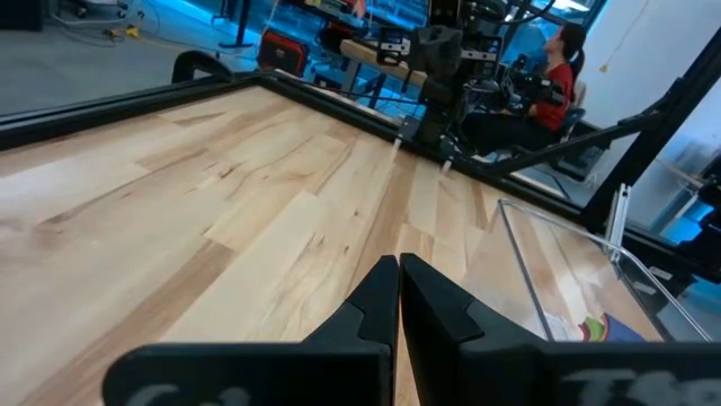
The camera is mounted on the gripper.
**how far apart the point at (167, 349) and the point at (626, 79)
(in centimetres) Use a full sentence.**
Measured in 3D, the distance from the point at (167, 349) to the point at (626, 79) is 471.3 centimeters.

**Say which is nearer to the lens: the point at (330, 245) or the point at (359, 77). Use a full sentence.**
The point at (330, 245) and the point at (359, 77) differ in depth, and the closer of them is the point at (330, 245).

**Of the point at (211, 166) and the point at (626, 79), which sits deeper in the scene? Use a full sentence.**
Checking the point at (211, 166) against the point at (626, 79), the farther from the camera turns out to be the point at (626, 79).

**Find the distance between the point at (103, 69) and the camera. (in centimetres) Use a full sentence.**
The image puts the point at (103, 69) at a depth of 263.0 centimeters.

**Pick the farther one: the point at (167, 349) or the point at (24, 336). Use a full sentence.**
Of the point at (167, 349) and the point at (24, 336), the camera is farther from the point at (24, 336).

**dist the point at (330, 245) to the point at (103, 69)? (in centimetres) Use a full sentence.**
distance from the point at (330, 245) to the point at (103, 69) is roughly 310.8 centimeters

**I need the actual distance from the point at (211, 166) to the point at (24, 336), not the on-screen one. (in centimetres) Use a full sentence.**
As the crow flies, the point at (211, 166) to the point at (24, 336) is 24.9 centimeters.

